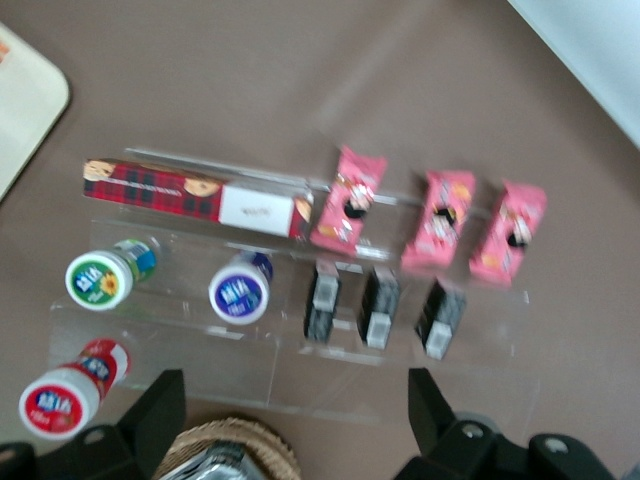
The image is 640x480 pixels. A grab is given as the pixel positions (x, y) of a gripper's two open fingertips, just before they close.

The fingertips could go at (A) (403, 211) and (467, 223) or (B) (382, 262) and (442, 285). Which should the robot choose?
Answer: A

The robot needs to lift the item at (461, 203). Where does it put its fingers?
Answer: [[404, 215], [466, 224]]

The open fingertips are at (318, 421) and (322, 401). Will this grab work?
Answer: Yes

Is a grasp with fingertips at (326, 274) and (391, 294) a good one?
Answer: No

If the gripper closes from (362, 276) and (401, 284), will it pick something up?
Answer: Yes

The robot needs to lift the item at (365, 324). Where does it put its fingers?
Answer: [[343, 294], [406, 314]]

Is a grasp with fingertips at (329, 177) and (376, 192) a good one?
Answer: Yes

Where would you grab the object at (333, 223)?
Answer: [[326, 183], [370, 210]]

